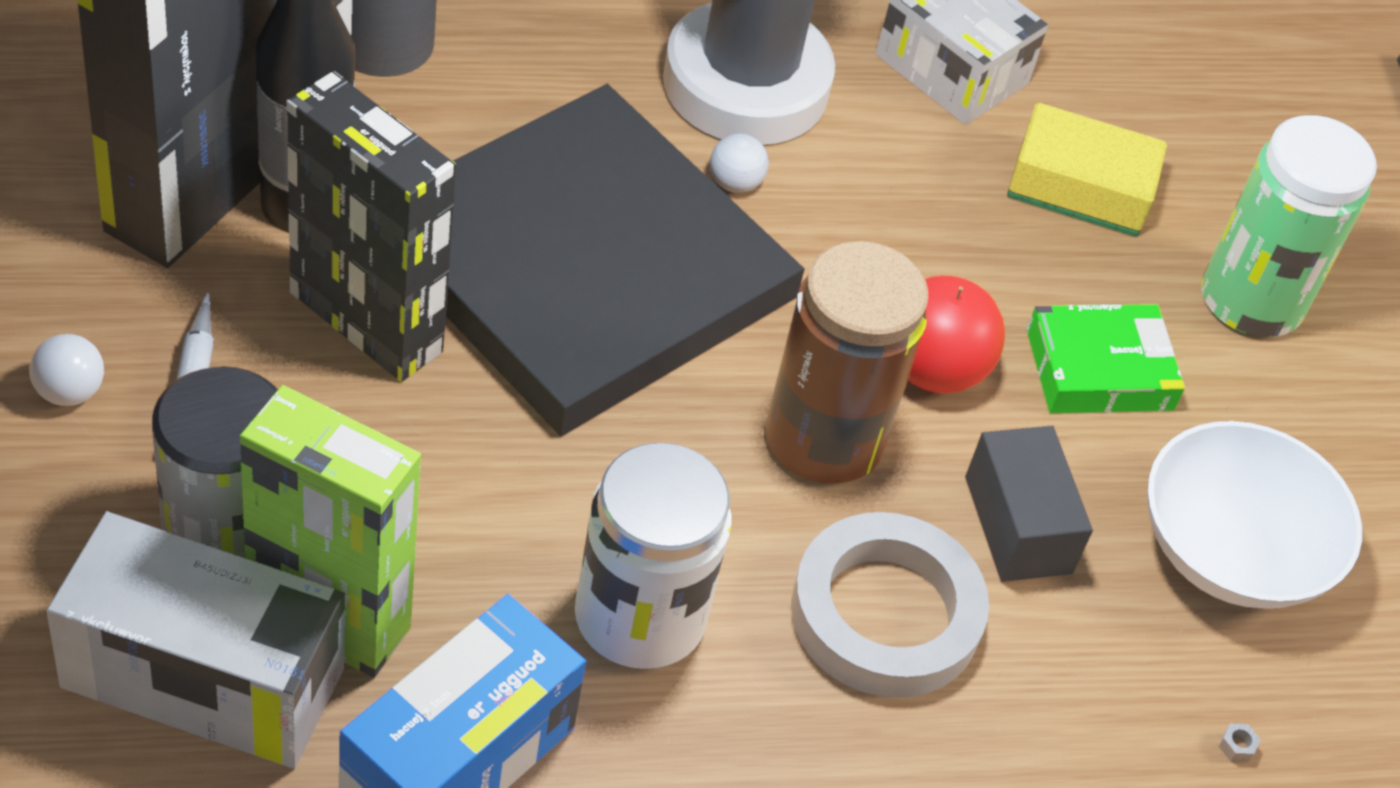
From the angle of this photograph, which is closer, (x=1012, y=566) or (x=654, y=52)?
(x=1012, y=566)

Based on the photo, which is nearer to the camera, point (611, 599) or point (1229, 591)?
point (611, 599)

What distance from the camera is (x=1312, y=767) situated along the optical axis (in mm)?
1318

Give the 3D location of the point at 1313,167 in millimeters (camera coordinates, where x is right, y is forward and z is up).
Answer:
(386, 1418, 142)

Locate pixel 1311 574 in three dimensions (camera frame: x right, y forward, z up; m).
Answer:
(0.376, 1.385, -0.111)

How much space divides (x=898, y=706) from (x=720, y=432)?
0.706 ft

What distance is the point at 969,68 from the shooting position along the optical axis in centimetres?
157.9

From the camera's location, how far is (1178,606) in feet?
4.515

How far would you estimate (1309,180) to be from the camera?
55.53 inches

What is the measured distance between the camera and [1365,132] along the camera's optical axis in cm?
166.4

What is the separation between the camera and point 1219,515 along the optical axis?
1.419 meters

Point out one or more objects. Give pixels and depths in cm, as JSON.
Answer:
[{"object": "box", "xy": [1028, 503], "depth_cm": 134.8}]

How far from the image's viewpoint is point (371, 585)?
47.24 inches

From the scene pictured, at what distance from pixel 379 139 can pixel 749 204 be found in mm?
328

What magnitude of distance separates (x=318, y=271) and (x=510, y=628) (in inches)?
11.81

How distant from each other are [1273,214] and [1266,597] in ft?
0.848

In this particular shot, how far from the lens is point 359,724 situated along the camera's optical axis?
1.169m

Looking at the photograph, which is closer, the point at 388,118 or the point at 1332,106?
the point at 388,118
